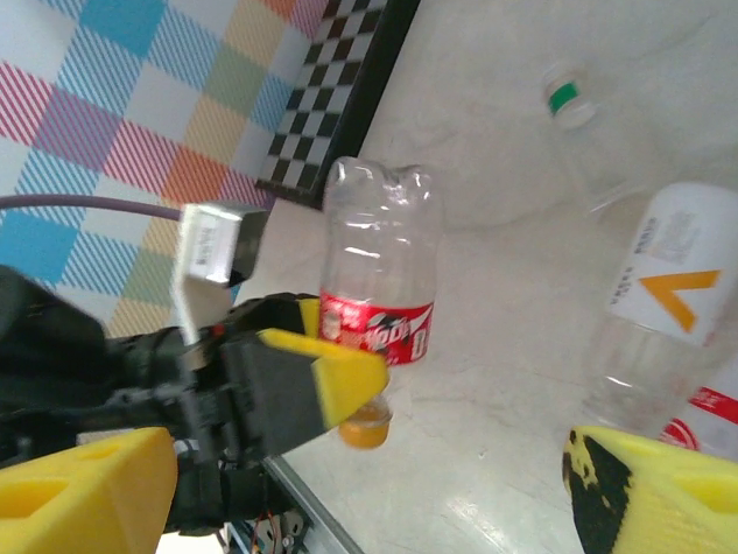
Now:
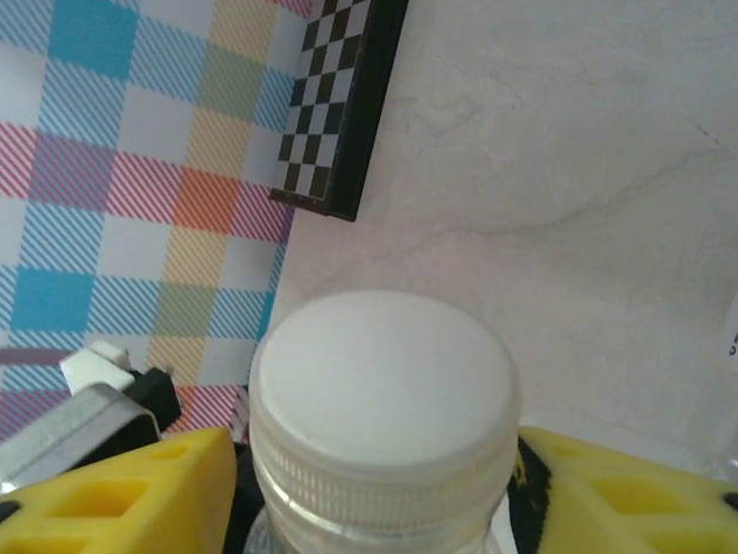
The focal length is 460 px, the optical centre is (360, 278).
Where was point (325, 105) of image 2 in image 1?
[321, 113]
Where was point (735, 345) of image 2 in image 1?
[615, 298]
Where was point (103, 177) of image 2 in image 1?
[105, 140]
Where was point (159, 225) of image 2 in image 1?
[148, 194]
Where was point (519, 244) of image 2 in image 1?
[474, 239]
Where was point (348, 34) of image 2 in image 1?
[349, 59]
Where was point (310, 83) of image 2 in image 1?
[308, 93]
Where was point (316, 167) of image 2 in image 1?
[306, 164]
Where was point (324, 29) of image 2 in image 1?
[327, 51]
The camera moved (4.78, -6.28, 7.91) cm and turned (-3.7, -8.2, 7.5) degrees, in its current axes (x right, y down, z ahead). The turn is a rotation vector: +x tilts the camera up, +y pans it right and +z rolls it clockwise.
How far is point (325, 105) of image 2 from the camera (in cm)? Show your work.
Same point in image 1: (321, 113)
Lens distortion: small
Without the rotation = (321, 113) rotated by (3.7, 8.2, -7.5) degrees = (363, 82)
Shift in x = 363 - 325 = 38 px
Pixels from centre = 363 - 360 = 3 px
Depth = (focal length * move right - pixels from centre * move ahead) / shift = (460 * 4.78 - 3 * 7.91) / 38 = (2198.8 - 23.73) / 38 = 2175.07 / 38 = 57.2 cm
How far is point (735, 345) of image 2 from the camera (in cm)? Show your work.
Same point in image 1: (615, 298)
Lens distortion: small
Without the rotation = (615, 298) rotated by (3.7, 8.2, -7.5) degrees = (708, 227)
Shift in y = 227 - 345 = -118 px
Pixels from centre = 227 - 278 = -51 px
Depth = (focal length * move down - pixels from centre * move ahead) / shift = (460 * (-6.28) - (-51) * 7.91) / (-118) = (-2888.8 - (-403.41)) / (-118) = -2485.39 / (-118) = 21.1 cm
